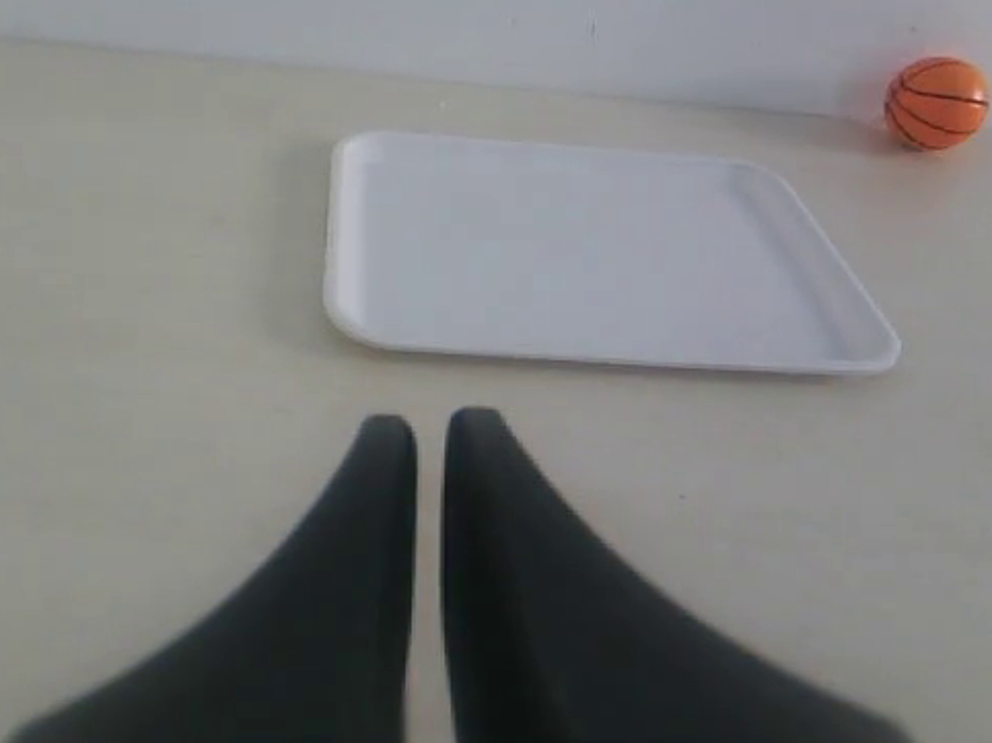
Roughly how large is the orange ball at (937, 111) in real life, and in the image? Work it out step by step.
True size ≈ 5.9 cm
Edge pixels: (937, 58), (937, 149)
Size in pixels = 149 − 58 = 91 px
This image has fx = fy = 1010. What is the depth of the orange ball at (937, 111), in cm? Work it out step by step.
Distance = focal length × true size ÷ size in pixels = 1010 × 5.9 ÷ 91 = 65.5 cm
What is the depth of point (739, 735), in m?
0.055
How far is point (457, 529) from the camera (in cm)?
10.0
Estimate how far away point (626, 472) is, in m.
0.387
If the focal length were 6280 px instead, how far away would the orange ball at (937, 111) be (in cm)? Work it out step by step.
Distance = focal length × true size ÷ size in pixels = 6280 × 5.9 ÷ 91 = 407.2 cm
